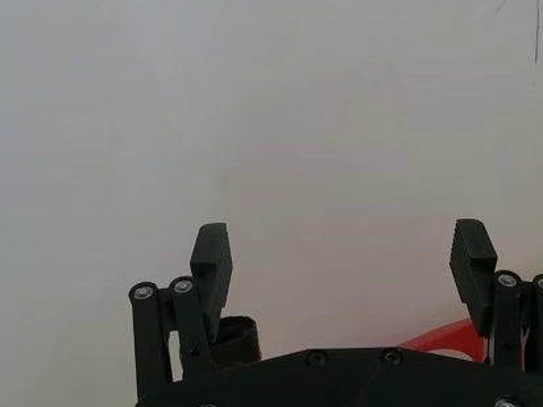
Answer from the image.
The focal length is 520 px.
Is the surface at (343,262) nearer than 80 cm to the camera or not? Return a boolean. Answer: true
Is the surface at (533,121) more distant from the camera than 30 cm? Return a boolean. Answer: true
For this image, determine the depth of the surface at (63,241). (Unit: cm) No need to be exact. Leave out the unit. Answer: 39
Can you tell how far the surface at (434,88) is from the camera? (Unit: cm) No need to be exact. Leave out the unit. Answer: 49
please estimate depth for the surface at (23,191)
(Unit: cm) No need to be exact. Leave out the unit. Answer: 37
